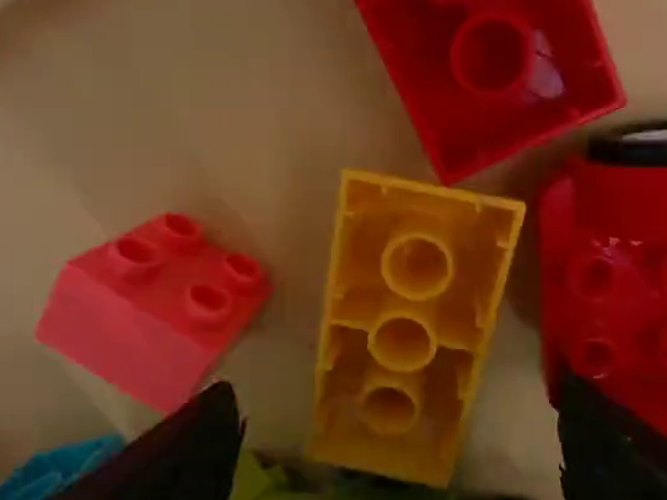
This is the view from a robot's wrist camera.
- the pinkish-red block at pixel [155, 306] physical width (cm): 3.2
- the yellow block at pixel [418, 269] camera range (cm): 9.1
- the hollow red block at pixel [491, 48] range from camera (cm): 7.5
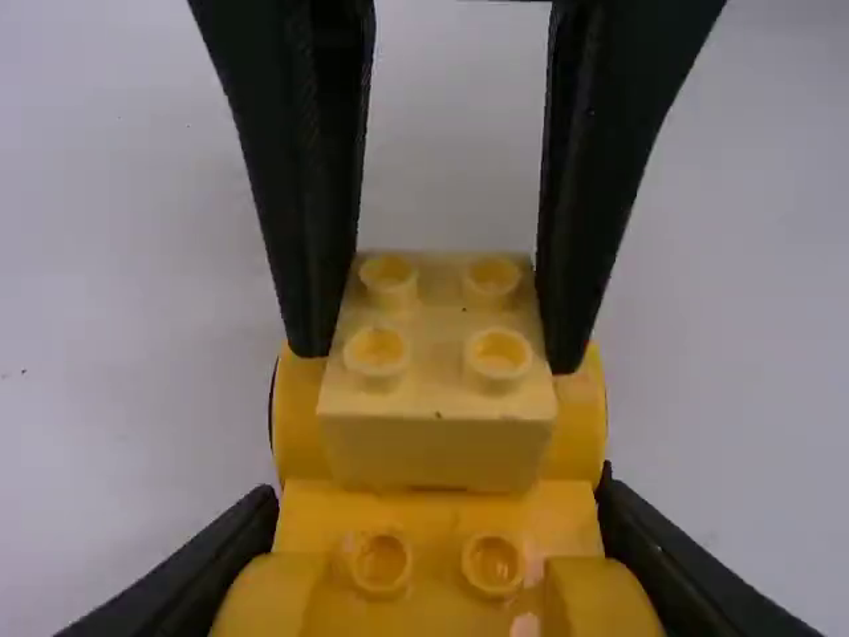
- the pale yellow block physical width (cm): 3.1
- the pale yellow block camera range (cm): 6.9
